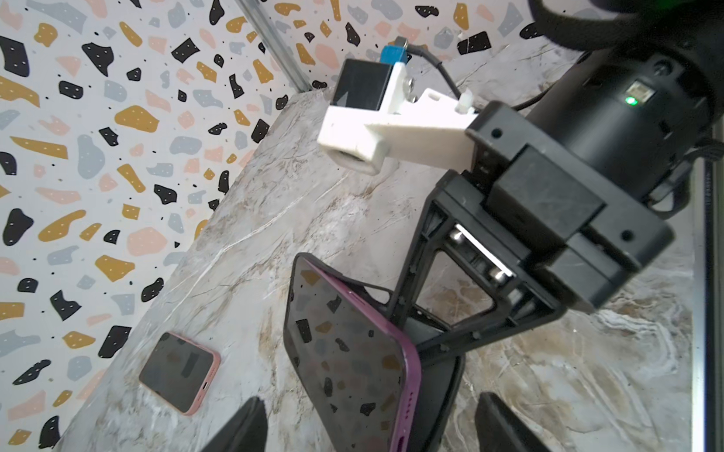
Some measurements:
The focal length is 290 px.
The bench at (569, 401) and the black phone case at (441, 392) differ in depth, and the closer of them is the black phone case.
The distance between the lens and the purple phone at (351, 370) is 13.7 cm.
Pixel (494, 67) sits 44.4 cm from the camera.
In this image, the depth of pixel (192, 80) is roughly 61.7 cm.
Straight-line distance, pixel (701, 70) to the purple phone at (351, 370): 16.9 cm.
